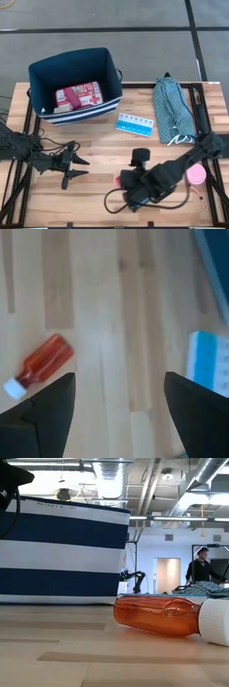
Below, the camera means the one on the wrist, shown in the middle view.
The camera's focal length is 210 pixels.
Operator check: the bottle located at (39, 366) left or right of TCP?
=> Left, as far as I can tell.
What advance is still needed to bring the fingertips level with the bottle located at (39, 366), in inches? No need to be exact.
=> 6in.
